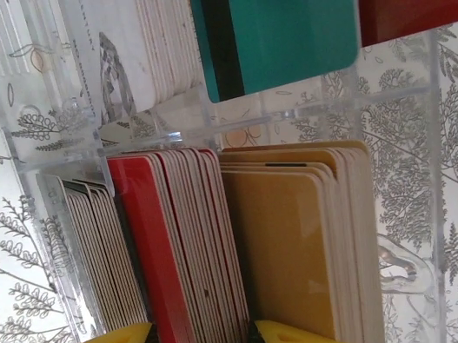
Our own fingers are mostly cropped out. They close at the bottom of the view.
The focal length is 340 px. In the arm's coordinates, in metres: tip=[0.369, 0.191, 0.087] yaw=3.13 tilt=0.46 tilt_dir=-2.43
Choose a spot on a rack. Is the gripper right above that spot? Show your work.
Rack: at (49, 104)
Going straight down, the gripper lands at: (204, 337)
Offset right in the picture ≈ -0.038 m
Offset up in the picture ≈ 0.072 m
Picture right, in the arm's axes = (cos(yaw), sin(yaw)) = (cos(3.13), sin(3.13)) = (-1.000, 0.012)
Picture up, in the arm's axes = (-sin(yaw), cos(yaw)) = (-0.012, -1.000)
Move = offset right · picture right + offset up · picture up = -0.038 · (-1.000, 0.012) + 0.072 · (-0.012, -1.000) = (0.037, -0.072) m
New position = tip + move = (0.369, 0.191) + (0.037, -0.072) = (0.406, 0.119) m
Distance to move = √(0.037² + (-0.072)²) = 0.081 m
Lined up (within 0.02 m)? 0.081 ≥ 0.02, so no
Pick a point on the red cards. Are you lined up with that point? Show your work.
Red cards: at (162, 260)
Going straight down, the gripper lands at: (204, 337)
Offset right in the picture ≈ -0.010 m
Offset up in the picture ≈ 0.023 m
Picture right, in the arm's axes = (cos(yaw), sin(yaw)) = (cos(3.13), sin(3.13)) = (-1.000, 0.012)
Picture up, in the arm's axes = (-sin(yaw), cos(yaw)) = (-0.012, -1.000)
Move = offset right · picture right + offset up · picture up = -0.010 · (-1.000, 0.012) + 0.023 · (-0.012, -1.000) = (0.010, -0.023) m
New position = tip + move = (0.369, 0.191) + (0.010, -0.023) = (0.379, 0.168) m
Distance to move = √(0.010² + (-0.023)²) = 0.025 m
Lined up (within 0.02 m)? 0.025 ≥ 0.02, so no
